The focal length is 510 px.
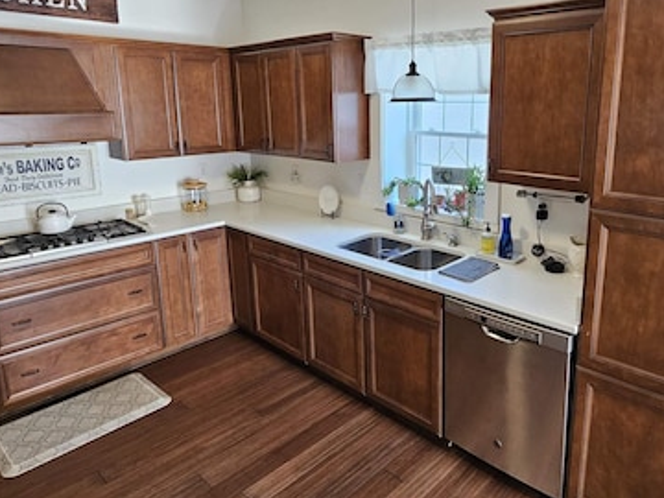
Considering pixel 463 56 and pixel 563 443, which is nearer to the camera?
pixel 563 443

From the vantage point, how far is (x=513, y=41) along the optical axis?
218cm

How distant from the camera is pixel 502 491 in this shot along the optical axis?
94.0 inches

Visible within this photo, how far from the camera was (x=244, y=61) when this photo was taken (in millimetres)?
3804

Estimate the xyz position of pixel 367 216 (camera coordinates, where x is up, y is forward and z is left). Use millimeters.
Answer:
(246, 3618, -277)

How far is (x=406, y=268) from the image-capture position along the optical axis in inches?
107

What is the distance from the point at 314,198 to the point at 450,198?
129 cm

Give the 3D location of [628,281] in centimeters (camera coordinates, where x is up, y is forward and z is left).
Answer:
(-11, 176, -109)

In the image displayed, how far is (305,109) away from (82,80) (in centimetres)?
137

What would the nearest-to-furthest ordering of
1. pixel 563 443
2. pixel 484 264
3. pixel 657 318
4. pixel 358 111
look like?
pixel 657 318
pixel 563 443
pixel 484 264
pixel 358 111

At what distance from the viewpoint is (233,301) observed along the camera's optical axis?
400cm

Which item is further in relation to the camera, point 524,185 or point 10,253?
point 10,253

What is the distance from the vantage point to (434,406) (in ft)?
8.58

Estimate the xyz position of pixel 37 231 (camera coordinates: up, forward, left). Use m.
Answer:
(0.14, 3.53, 1.88)

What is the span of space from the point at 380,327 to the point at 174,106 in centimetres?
221

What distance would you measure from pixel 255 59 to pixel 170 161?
1.07 m

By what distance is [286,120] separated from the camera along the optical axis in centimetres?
356

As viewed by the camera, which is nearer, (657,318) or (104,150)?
(657,318)

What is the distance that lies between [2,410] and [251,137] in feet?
7.45

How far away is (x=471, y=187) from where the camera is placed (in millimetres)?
2877

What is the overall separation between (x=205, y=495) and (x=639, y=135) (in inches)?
94.5

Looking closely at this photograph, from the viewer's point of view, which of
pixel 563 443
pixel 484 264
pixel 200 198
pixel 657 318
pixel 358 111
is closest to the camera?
pixel 657 318

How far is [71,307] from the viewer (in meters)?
3.26
